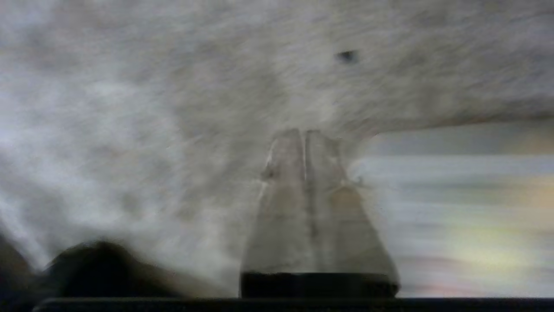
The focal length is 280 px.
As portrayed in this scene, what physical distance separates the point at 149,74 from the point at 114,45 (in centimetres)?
4.7

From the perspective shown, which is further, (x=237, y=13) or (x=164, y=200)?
(x=164, y=200)

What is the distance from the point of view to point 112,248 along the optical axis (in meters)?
0.513

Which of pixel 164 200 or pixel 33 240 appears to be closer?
pixel 164 200

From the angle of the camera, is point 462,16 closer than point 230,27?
Yes

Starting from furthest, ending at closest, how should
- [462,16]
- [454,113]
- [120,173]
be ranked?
[120,173] > [454,113] > [462,16]

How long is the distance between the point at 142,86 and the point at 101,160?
15.7cm

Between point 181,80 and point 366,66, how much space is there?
0.618 feet

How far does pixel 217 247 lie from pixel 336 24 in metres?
0.339

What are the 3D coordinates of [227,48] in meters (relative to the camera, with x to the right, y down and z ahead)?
(-0.049, -0.105, 0.265)

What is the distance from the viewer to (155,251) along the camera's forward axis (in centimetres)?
47.5

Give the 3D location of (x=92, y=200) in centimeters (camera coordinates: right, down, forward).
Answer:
(-30.8, 7.0, 45.6)

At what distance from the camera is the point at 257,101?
28.2 cm

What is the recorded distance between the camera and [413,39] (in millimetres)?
216

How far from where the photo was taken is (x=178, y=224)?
419 millimetres

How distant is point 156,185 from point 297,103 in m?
0.242

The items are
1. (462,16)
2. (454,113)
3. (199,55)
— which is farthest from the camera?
(199,55)

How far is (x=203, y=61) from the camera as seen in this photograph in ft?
0.913

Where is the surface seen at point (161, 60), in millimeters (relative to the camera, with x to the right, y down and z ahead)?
(-123, -104, 291)

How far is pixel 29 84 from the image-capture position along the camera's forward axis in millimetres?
367

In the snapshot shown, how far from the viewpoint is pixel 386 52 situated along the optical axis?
22.7 cm

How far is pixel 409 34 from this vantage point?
0.708 ft

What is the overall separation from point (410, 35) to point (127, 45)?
278 millimetres
